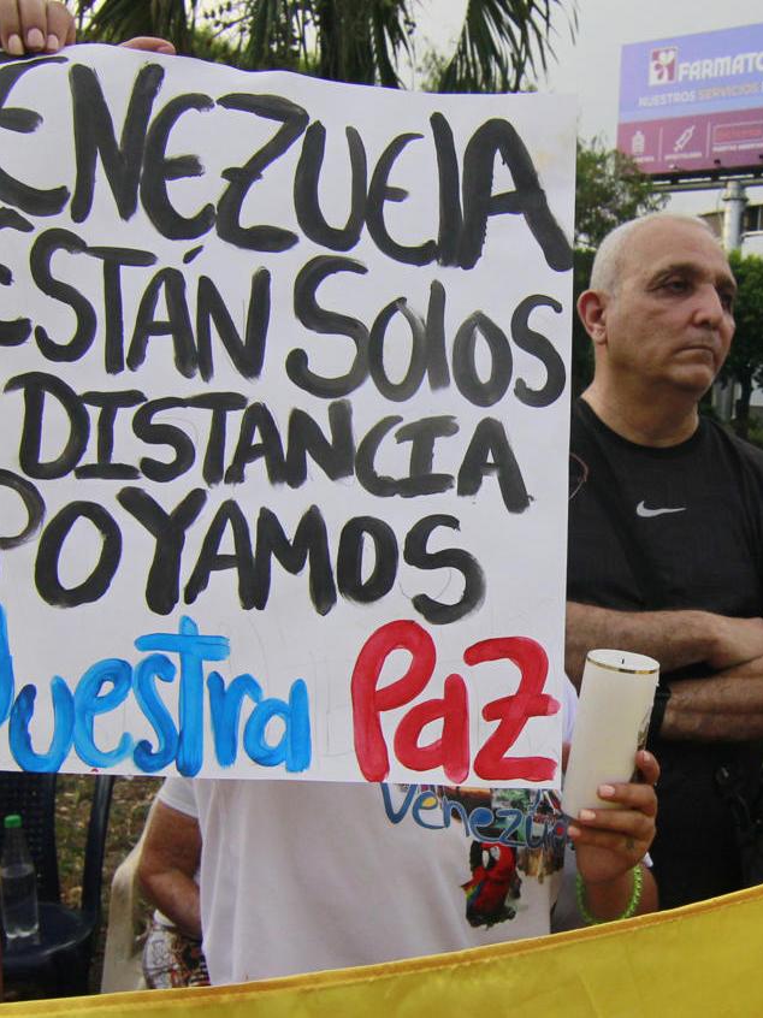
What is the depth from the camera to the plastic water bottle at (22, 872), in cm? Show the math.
Opposite edges: (14, 813), (21, 945)
Physical size across the line of sight ≈ 34.7 cm
Size in pixels = √((21 − 14)² + (945 − 813)²) = 132 px
Focal length ≈ 1270 px
Depth = focal length × physical size / size in pixels = 1270 × 34.7 / 132 = 333.9 cm
